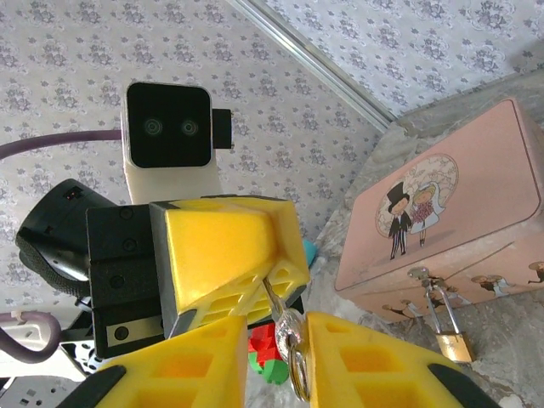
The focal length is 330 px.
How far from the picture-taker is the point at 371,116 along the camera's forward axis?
81.2 cm

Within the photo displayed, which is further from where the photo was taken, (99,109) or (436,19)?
(99,109)

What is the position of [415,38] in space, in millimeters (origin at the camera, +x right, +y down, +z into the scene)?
(242, -283, 564)

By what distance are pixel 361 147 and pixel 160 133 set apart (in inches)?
28.53

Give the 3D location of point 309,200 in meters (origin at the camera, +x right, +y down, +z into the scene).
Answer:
(0.086, -0.008, 0.792)

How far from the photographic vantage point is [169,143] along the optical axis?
6.35 inches

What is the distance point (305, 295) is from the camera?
64.5cm

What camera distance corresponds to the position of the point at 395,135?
0.736 m

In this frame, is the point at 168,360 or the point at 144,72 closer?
the point at 168,360

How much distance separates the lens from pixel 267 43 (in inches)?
29.90

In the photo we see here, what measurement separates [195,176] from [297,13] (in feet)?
2.145

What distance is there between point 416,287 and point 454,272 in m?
0.047

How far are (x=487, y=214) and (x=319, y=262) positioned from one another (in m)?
0.427

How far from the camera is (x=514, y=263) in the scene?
27.6 cm

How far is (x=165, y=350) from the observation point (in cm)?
7.1

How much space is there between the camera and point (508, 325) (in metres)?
0.297

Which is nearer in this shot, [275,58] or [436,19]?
[436,19]

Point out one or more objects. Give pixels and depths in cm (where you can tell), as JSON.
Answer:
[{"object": "padlock", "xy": [453, 342], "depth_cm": 30.9}, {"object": "pink box", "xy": [442, 212], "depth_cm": 32.7}, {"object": "key", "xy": [287, 327]}]
